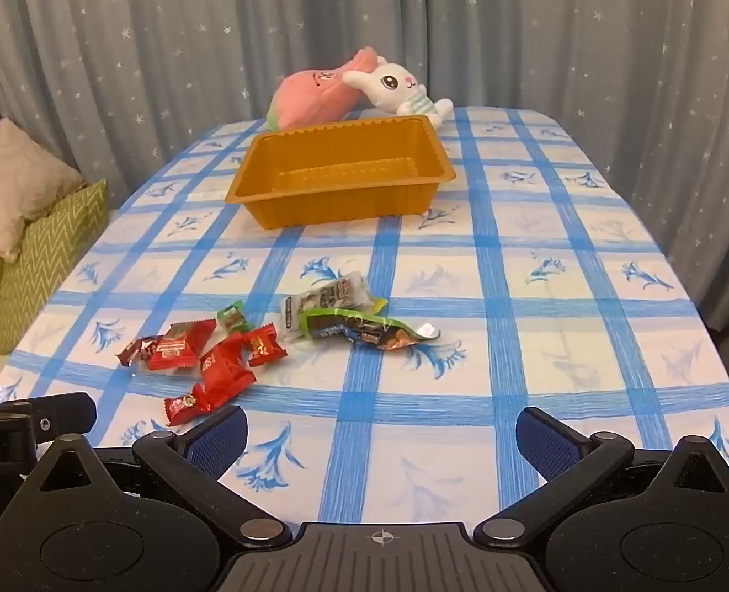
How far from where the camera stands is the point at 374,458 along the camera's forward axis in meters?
0.27

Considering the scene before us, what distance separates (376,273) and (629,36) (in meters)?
0.86

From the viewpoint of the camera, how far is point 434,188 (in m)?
0.47

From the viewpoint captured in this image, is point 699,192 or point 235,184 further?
point 699,192

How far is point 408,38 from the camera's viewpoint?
79.1 cm

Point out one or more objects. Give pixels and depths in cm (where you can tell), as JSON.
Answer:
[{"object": "empty orange tray", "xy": [328, 208], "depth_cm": 49.4}, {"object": "pink plush", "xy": [312, 95], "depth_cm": 68.4}, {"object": "green zigzag cushion", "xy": [47, 255], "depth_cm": 83.4}, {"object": "clear grey packet", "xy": [328, 297]}, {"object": "white rabbit plush", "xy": [400, 90], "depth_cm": 64.6}]

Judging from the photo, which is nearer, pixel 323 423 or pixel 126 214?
pixel 323 423

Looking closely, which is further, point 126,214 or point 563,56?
point 563,56

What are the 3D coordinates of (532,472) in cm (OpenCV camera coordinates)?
(11.4, 12.0, 24.6)

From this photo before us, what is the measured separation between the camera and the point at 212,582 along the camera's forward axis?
4.3 centimetres

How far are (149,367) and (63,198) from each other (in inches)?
43.83

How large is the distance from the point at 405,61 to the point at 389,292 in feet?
2.24

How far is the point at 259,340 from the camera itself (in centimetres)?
34.6

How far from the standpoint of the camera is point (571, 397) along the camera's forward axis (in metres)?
0.29

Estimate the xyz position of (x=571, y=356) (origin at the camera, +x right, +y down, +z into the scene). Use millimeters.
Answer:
(176, 50, 318)

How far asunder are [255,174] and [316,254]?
0.18m

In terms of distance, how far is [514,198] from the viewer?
0.52m

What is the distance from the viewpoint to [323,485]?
26.0cm
